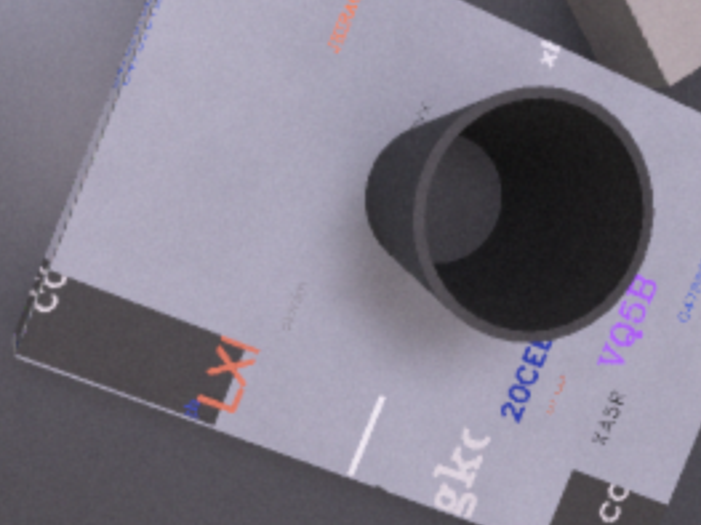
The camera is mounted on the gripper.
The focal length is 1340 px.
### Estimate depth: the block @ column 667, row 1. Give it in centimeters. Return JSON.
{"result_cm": 42.7}

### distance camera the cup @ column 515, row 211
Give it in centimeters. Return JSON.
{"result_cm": 41.5}

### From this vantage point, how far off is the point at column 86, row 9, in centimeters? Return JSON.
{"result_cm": 41.7}

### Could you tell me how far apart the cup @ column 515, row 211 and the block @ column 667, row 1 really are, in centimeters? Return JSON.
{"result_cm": 8.3}

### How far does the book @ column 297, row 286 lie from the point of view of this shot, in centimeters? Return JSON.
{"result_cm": 41.2}

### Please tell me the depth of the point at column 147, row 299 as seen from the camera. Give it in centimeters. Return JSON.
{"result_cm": 40.0}

